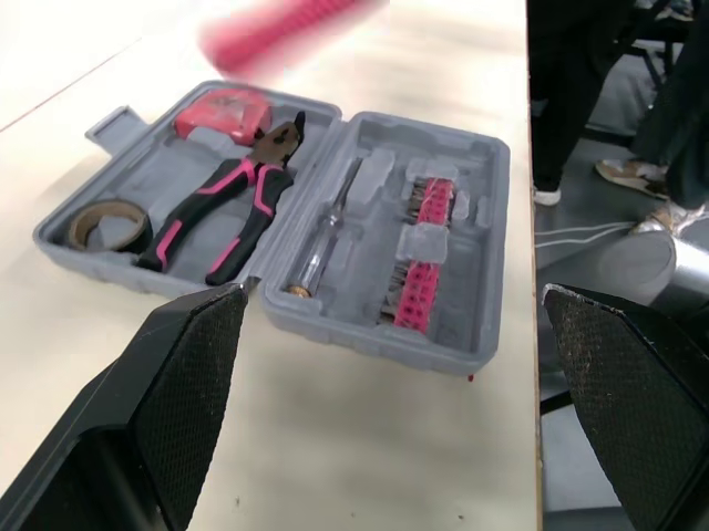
Need to know if the spot at 646,458 is further from the camera than the spot at 309,396. (Y/N)
Answer: N.
Need depth of the spot at 562,326 from the camera. Use mm. Digits only.
Answer: 97
Need the farther of the spot at 319,126 and the spot at 667,362 from the camera.
Answer: spot at 319,126
How far is the spot at 309,396 from the spot at 509,419, in mm? Digits only.
Answer: 92
Is the spot at 475,350 less than 110 mm away from where the picture was taken? (Y/N)
Answer: N.
